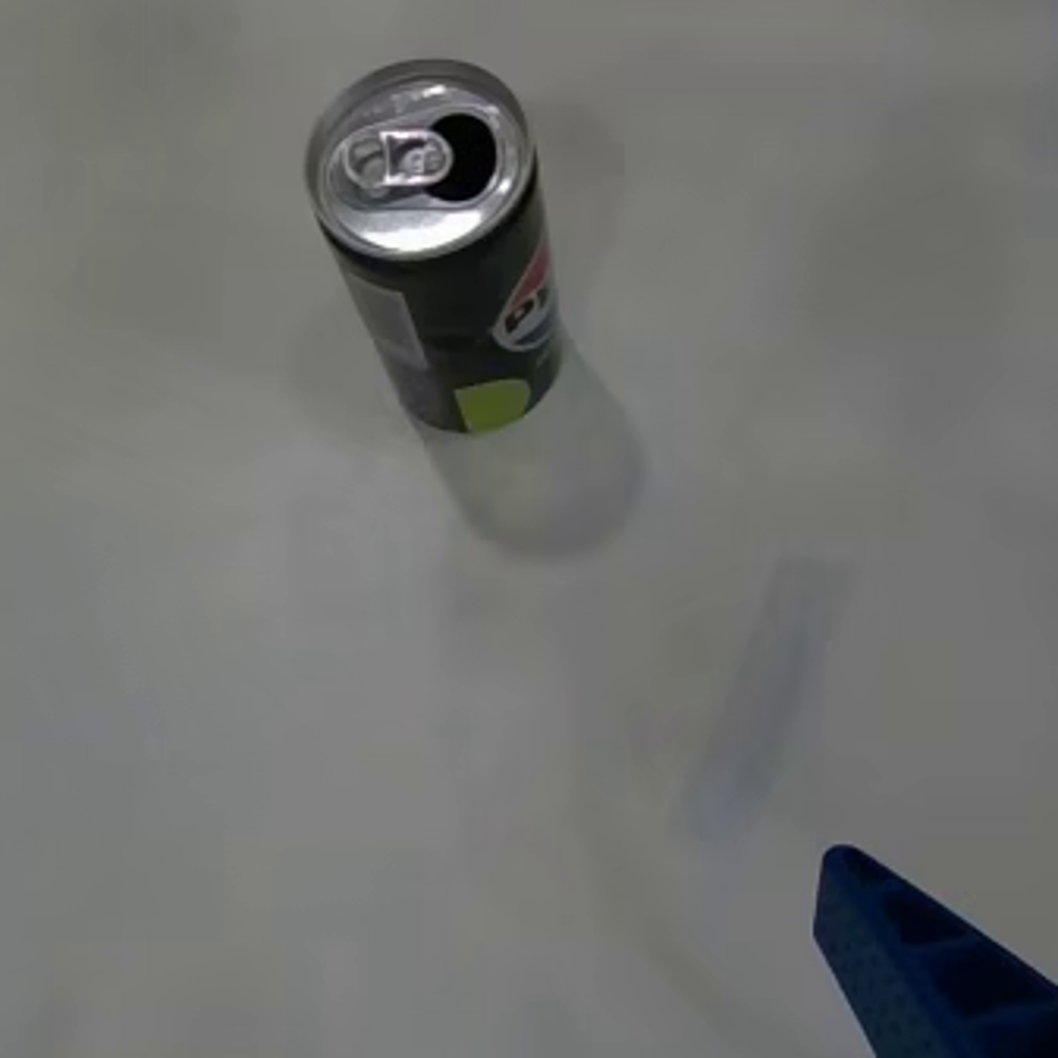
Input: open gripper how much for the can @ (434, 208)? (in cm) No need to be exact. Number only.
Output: 5
